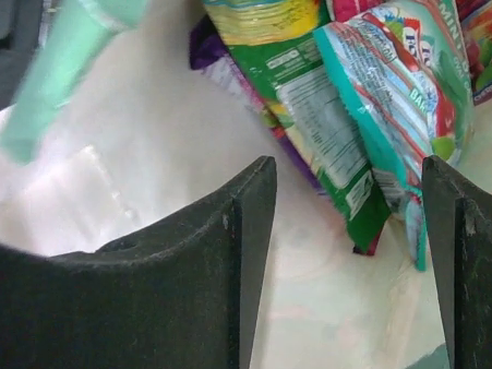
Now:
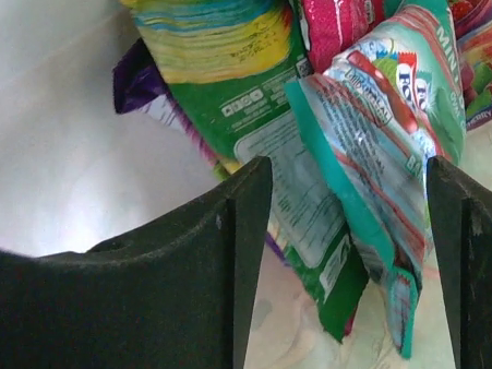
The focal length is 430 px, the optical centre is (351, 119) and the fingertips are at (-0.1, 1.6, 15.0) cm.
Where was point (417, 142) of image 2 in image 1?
[418, 80]
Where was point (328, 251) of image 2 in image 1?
[354, 179]
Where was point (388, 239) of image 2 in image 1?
[400, 161]
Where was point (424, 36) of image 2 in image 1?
[428, 9]
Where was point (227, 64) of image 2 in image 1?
[270, 32]
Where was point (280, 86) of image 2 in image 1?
[312, 47]
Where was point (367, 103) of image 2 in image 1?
[375, 44]
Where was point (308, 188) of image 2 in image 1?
[336, 130]
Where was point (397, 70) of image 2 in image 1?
[403, 31]
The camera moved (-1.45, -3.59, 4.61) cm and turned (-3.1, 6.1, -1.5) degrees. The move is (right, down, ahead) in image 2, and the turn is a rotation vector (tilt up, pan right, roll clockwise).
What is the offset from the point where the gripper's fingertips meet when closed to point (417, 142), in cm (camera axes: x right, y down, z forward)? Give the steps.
Match in image 1: (418, 80)
Lens distortion: small
With the camera's turn undone = (418, 80) rotated by (3.1, -6.1, 1.5) degrees = (373, 58)
Shift in y = 58 - 142 = -84 px
Pixels from centre = 58 - 119 = -61 px
Depth = (focal length · move down - pixels from centre · move ahead) / shift = (430 · (-3.59) - (-61) · 4.61) / (-84) = (-1543.7 - (-281.21)) / (-84) = -1262.49 / (-84) = 15.0 cm
Right of the camera = (x - centre x) · depth / focal length = (417 - 351) · 15.0 / 430 = 2.3 cm
Down from the camera = (y - centre y) · depth / focal length = (142 - 119) · 15.0 / 430 = 0.8 cm
Offset = (right, down, depth) - fingertips = (2.3, 0.8, 15.0) - (-0.1, 1.6, 15.0) = (2.4, -0.8, 0.0) cm
Between the fingers? maybe
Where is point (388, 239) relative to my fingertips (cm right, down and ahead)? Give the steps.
Match in image 1: (400, 161)
Lens distortion: small
With the camera's turn undone = (400, 161) rotated by (3.1, -6.1, 1.5) degrees = (353, 138)
Shift in y = 138 - 239 = -101 px
Pixels from centre = 138 - 119 = 19 px
Depth = (focal length · move down - pixels from centre · move ahead) / shift = (430 · (-3.59) - 19 · 4.61) / (-101) = (-1543.7 - 87.59) / (-101) = -1631.29 / (-101) = 16.2 cm
Right of the camera = (x - centre x) · depth / focal length = (388 - 351) · 16.2 / 430 = 1.4 cm
Down from the camera = (y - centre y) · depth / focal length = (239 - 119) · 16.2 / 430 = 4.5 cm
Offset = (right, down, depth) - fingertips = (1.4, 4.5, 16.2) - (-0.1, 1.6, 15.0) = (1.5, 2.9, 1.2) cm
Between the fingers? no
